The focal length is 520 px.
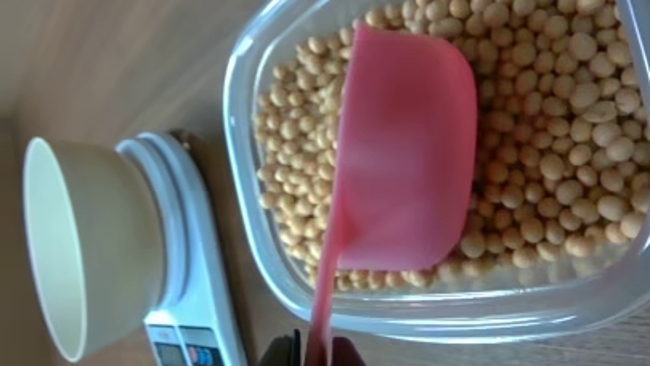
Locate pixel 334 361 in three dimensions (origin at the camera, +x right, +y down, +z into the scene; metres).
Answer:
(0.001, 0.028, 0.081)

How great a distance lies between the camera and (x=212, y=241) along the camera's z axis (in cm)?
37.8

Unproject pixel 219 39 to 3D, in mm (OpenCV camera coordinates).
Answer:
(-73, -99, 355)

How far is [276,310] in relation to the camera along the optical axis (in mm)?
342

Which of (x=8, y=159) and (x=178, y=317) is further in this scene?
(x=8, y=159)

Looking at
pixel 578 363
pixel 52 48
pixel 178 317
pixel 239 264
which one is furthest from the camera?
pixel 52 48

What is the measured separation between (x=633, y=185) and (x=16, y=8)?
764 millimetres

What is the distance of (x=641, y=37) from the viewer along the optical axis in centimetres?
9.7

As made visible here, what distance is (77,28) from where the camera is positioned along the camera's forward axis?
2.019 ft

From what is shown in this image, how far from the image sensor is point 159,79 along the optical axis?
0.440m

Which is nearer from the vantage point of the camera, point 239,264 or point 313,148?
point 313,148

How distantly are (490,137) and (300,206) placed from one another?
0.076m

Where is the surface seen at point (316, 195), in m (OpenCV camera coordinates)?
(-0.003, 0.004, 0.197)

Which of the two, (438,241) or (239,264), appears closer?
(438,241)

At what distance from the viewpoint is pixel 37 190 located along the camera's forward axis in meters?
0.431

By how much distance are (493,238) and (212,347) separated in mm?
279

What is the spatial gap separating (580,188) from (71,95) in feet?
2.222

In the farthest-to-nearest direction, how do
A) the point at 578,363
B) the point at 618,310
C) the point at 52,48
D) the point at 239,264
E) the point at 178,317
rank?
the point at 52,48, the point at 178,317, the point at 239,264, the point at 578,363, the point at 618,310

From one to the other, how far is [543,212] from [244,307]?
0.270 meters

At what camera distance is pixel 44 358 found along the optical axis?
3.375 feet

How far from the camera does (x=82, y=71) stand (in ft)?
2.033

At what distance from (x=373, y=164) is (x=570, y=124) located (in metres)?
0.060

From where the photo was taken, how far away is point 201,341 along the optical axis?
394 mm
